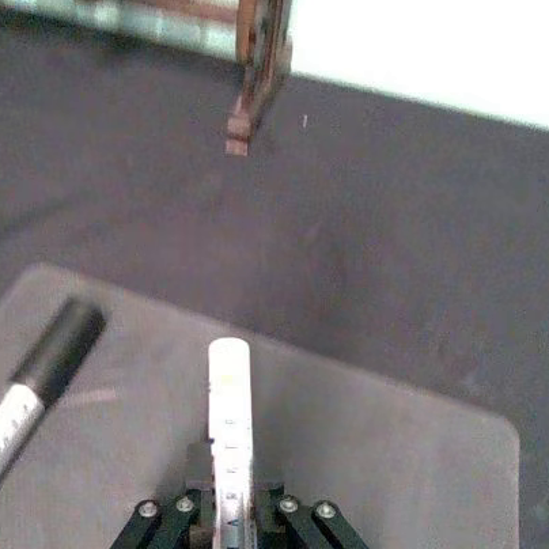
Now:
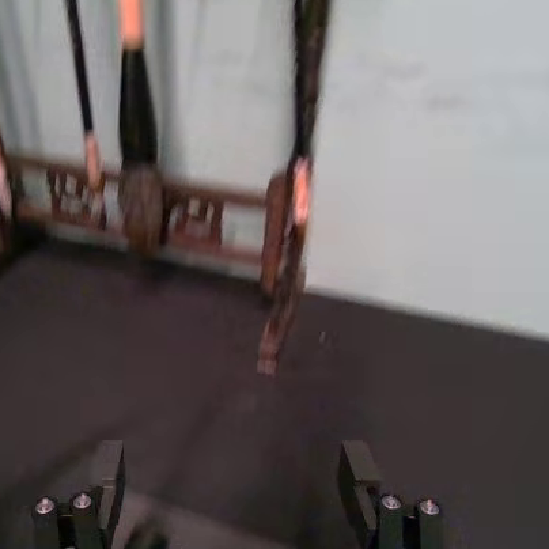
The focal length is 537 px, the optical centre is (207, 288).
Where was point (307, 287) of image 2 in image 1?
[294, 70]
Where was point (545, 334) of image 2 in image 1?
out of view
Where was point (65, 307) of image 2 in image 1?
[6, 80]
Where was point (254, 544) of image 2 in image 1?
[204, 325]
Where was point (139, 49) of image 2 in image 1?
out of view
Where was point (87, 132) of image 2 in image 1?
out of view
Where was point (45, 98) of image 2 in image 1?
out of view
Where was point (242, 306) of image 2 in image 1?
[215, 85]
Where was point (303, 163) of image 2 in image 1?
out of view
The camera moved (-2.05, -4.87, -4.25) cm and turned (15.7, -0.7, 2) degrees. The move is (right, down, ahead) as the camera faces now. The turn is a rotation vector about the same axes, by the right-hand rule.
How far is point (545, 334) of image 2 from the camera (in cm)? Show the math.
In image 1: out of view, so can't triangulate
Depth by eye ≈ 38.1 cm
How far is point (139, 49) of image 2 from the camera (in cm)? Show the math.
In image 1: out of view, so can't triangulate
Depth by eye ≈ 30.2 cm
